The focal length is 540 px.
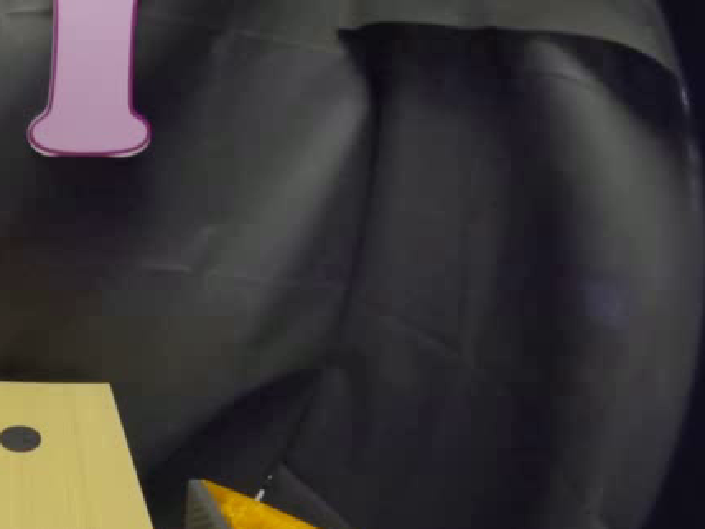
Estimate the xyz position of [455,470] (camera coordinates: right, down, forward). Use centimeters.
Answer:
(20.9, 36.3, 79.9)

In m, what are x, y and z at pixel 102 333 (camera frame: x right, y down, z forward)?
(-0.380, 0.126, 0.727)

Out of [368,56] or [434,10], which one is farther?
[368,56]

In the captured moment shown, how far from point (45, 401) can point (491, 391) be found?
27.11 inches

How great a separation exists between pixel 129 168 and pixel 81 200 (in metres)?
0.086

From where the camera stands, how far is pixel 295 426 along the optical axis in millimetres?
1024

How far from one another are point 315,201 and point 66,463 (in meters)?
0.588

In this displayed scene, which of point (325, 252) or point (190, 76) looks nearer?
point (190, 76)

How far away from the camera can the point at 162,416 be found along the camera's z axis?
844 millimetres

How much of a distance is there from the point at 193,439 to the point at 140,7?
842 mm

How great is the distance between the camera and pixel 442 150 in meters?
0.819

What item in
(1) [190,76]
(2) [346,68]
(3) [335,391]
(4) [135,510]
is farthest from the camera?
(3) [335,391]

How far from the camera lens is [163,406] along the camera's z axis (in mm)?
838

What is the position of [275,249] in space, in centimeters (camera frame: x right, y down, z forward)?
(-12.6, -2.7, 84.6)

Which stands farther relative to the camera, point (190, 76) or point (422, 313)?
point (422, 313)

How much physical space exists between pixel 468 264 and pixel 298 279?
0.294 m

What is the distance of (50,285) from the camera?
0.653 m

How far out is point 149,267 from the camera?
0.734 metres

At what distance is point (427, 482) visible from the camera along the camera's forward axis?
32.85 inches

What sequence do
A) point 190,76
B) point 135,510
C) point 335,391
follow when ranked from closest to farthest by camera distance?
point 135,510 < point 190,76 < point 335,391

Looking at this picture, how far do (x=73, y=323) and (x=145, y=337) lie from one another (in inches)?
4.81

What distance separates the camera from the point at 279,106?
2.550 feet

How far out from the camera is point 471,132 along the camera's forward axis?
779 millimetres
